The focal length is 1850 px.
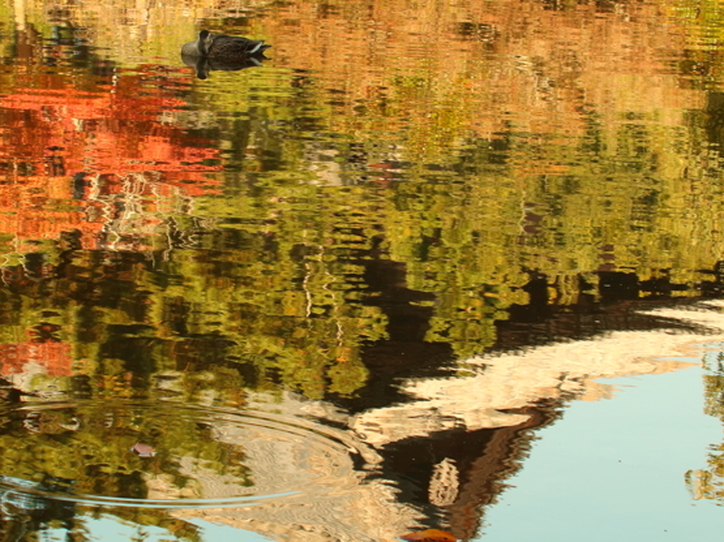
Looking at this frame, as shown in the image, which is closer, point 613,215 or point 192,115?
point 613,215

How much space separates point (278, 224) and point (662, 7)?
8.77 m

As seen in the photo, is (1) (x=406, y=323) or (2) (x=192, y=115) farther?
(2) (x=192, y=115)

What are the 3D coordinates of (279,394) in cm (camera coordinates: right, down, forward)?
(-29, 44, 661)

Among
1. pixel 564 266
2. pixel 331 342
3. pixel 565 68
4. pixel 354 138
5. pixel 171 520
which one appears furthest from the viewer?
pixel 565 68

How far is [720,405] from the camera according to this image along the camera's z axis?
6.84 m

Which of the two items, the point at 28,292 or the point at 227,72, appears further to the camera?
the point at 227,72

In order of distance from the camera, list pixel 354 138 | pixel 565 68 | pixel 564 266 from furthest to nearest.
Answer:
pixel 565 68, pixel 354 138, pixel 564 266

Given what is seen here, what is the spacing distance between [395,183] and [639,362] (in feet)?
9.08

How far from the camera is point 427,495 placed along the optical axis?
5791 millimetres

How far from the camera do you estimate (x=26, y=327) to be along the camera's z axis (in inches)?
280

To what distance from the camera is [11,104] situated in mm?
10972

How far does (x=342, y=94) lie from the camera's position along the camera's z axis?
11.9 metres

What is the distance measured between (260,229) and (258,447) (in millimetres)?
2775

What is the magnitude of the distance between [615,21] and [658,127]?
13.9 feet

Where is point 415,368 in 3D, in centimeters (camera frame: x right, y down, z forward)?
(20, 37, 704)

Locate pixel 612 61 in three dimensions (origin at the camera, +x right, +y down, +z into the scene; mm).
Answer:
(1832, -1532, 13631)

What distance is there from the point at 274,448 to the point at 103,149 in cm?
438

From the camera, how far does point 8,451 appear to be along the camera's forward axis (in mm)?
5892

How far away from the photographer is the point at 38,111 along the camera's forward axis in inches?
429

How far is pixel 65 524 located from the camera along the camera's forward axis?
544cm

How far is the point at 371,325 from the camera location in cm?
750

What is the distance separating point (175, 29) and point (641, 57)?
3511mm
